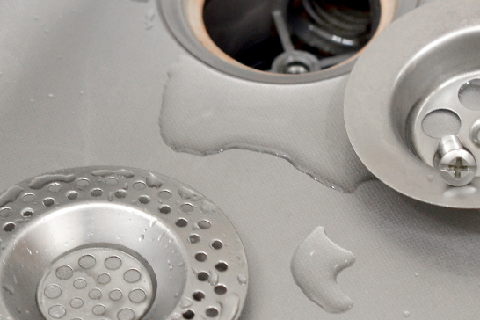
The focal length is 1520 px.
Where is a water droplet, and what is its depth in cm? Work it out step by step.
Position in the image: (322, 271)
Edge pixels: (310, 233), (334, 311)
Size in pixels = √((334 − 310)² + (311 − 233)²) = 82 px
Real size ≈ 2.0 cm
Depth = focal length × real size ÷ size in pixels = 1520 × 2.0 ÷ 82 = 37.1 cm
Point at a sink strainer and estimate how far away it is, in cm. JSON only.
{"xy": [95, 284], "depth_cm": 36.3}
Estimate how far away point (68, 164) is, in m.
0.391
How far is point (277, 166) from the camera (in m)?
0.384
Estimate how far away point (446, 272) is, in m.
0.357
